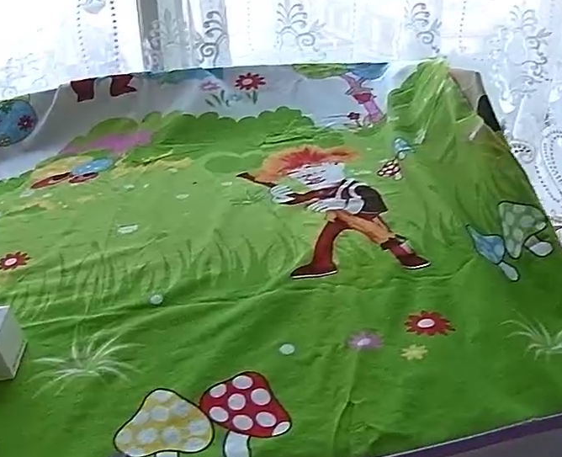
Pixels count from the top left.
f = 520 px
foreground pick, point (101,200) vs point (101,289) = Point (101,289).
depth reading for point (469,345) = 35 cm.
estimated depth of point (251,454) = 29 cm.
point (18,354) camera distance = 36 cm.
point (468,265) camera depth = 41 cm.
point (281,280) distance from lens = 42 cm.
